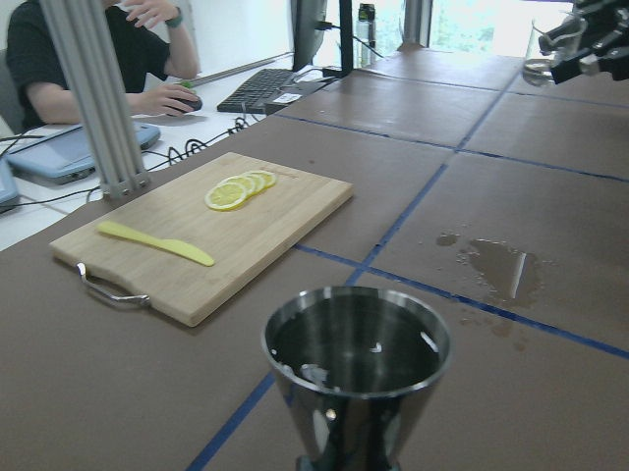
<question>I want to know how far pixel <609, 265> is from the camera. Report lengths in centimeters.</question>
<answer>~52.1 centimeters</answer>
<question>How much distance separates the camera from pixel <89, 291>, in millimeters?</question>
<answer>~494 millimeters</answer>
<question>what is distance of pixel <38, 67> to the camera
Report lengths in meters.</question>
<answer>~1.223 meters</answer>
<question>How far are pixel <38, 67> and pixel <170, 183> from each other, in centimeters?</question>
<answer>~85.7 centimeters</answer>
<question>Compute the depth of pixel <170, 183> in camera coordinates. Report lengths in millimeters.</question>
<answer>~670 millimeters</answer>
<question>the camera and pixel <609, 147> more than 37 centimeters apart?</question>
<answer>yep</answer>
